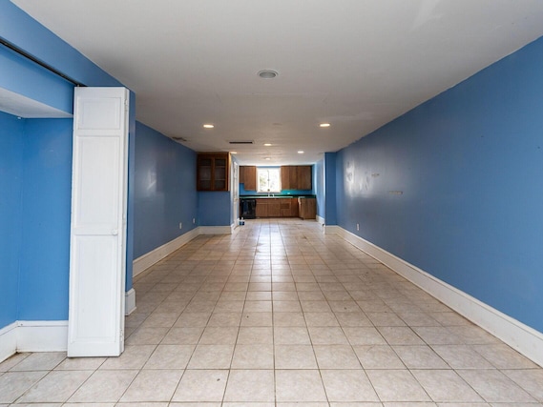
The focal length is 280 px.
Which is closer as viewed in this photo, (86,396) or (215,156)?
(86,396)

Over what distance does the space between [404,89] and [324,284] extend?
2.36m

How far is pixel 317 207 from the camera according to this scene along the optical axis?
1048 centimetres

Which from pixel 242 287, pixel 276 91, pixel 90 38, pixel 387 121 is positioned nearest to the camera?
pixel 90 38

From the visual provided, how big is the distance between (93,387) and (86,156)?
150 cm

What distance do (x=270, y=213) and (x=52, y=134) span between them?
31.7 feet

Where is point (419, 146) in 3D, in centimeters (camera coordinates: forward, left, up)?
(338, -178, 69)

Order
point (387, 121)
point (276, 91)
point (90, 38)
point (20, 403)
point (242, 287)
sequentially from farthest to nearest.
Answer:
point (387, 121) > point (242, 287) > point (276, 91) > point (90, 38) > point (20, 403)

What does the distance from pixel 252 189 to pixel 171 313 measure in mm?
8795

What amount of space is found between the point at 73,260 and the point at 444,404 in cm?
248

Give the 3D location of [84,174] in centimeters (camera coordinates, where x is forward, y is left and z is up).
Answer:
(197, 134, 21)

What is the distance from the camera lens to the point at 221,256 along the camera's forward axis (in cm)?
496

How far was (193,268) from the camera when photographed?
4227mm

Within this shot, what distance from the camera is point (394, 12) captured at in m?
1.60

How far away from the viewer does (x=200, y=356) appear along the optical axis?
1.97m

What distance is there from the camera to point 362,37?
186 centimetres

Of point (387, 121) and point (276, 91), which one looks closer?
point (276, 91)

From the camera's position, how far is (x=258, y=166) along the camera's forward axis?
11383mm

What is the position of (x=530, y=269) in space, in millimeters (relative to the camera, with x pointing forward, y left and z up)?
(1971, -1802, -459)

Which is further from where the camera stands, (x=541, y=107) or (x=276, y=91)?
(x=276, y=91)

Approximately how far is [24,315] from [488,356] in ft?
11.0

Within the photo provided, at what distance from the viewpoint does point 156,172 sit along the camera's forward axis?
4582 millimetres

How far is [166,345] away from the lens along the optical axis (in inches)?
83.2
